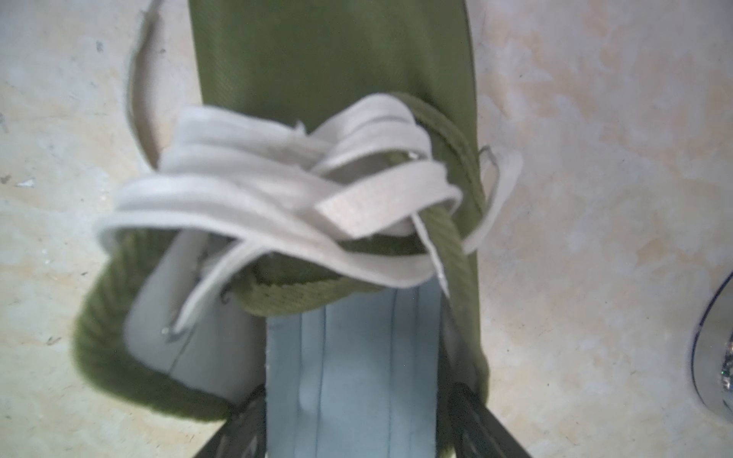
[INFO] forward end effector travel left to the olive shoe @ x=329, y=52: 0.06 metres.
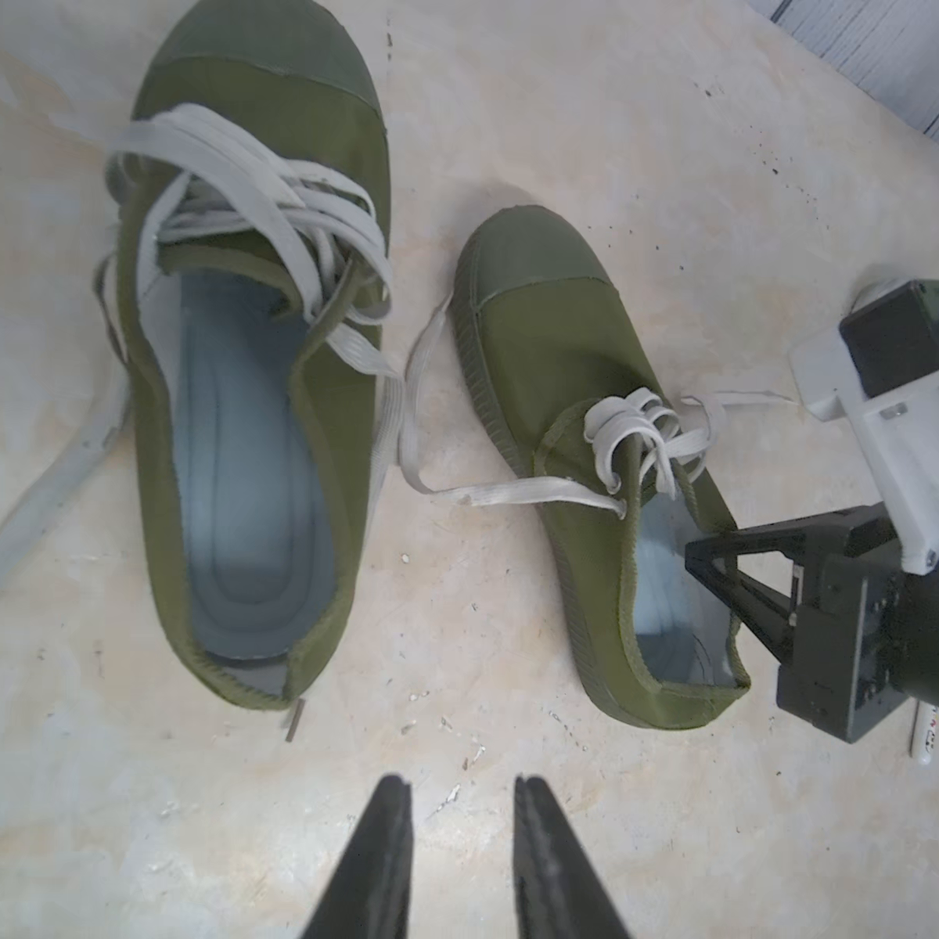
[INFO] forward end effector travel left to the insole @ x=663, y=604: 0.15 metres.
